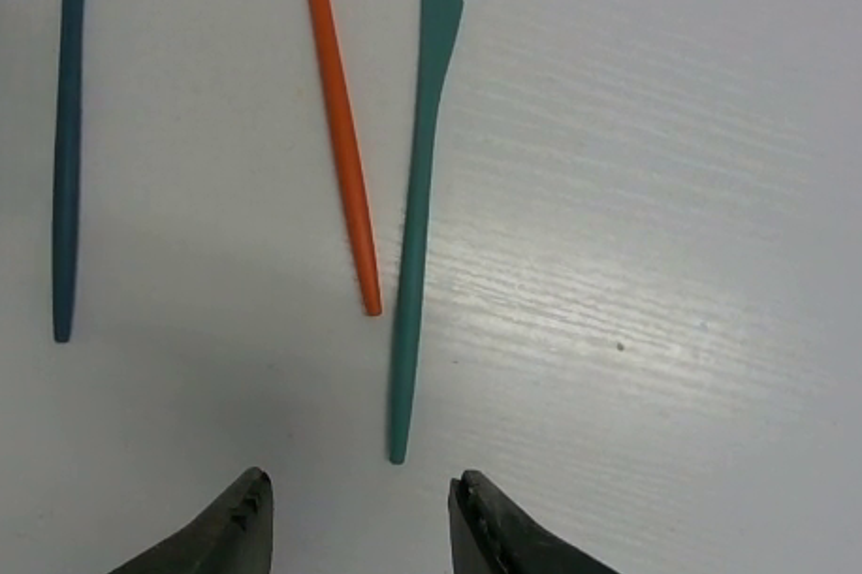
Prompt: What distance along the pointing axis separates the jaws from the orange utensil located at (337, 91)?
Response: about 0.149 metres

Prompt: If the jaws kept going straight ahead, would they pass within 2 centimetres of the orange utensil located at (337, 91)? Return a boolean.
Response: true

